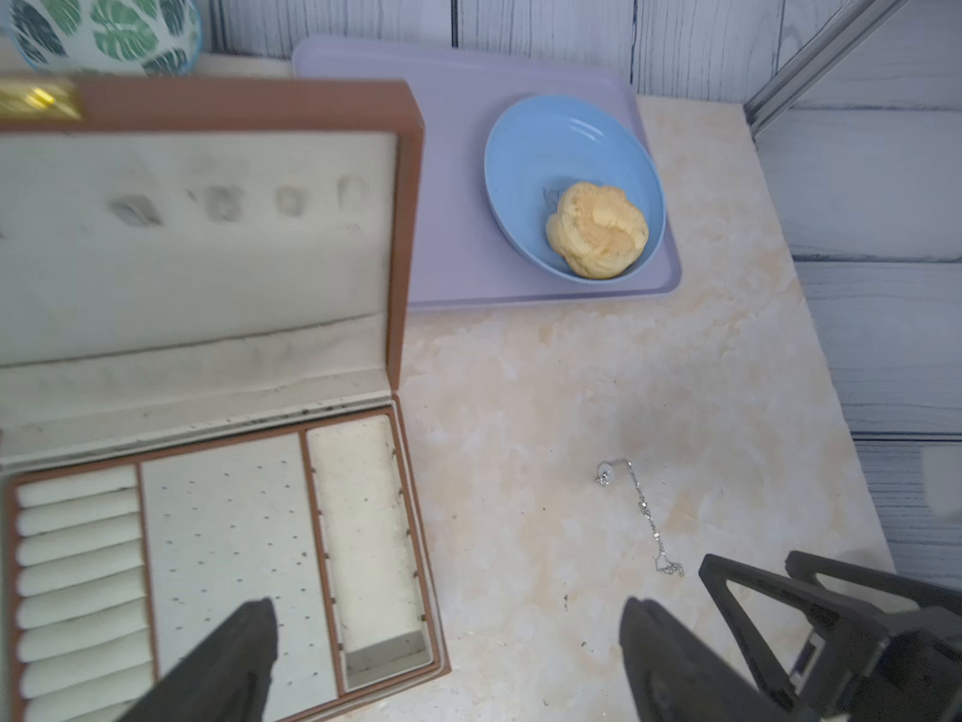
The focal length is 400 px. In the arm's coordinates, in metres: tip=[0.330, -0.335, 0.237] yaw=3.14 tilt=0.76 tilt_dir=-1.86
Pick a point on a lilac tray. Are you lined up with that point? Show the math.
Lilac tray: pixel (469, 269)
Spot straight below the gripper: (366, 537)
Offset right in the image ≈ 0.091 m
Offset up in the image ≈ 0.214 m
Image right, in the arm's axes = (cos(yaw), sin(yaw)) = (cos(3.14), sin(3.14)) = (-1.000, 0.002)
Image up, in the arm's axes = (-sin(yaw), cos(yaw)) = (-0.002, -1.000)
Move = offset right × image right + offset up × image up = 0.091 × (-1.000, 0.002) + 0.214 × (-0.002, -1.000) = (-0.091, -0.214) m
New position = tip + move = (0.330, -0.335) + (-0.091, -0.214) = (0.239, -0.549) m
Distance to move = √((-0.091)² + (-0.214)²) = 0.233 m
Lined up (within 0.02 m)? 0.233 ≥ 0.02, so no
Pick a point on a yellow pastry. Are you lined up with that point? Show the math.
Yellow pastry: pixel (597, 229)
Spot straight below the gripper: (366, 537)
Offset right in the image ≈ 0.203 m
Offset up in the image ≈ 0.247 m
Image right, in the arm's axes = (cos(yaw), sin(yaw)) = (cos(3.14), sin(3.14)) = (-1.000, 0.002)
Image up, in the arm's axes = (-sin(yaw), cos(yaw)) = (-0.002, -1.000)
Move = offset right × image right + offset up × image up = 0.203 × (-1.000, 0.002) + 0.247 × (-0.002, -1.000) = (-0.203, -0.247) m
New position = tip + move = (0.330, -0.335) + (-0.203, -0.247) = (0.127, -0.582) m
Distance to move = √((-0.203)² + (-0.247)²) = 0.320 m
Lined up (within 0.02 m)? 0.320 ≥ 0.02, so no
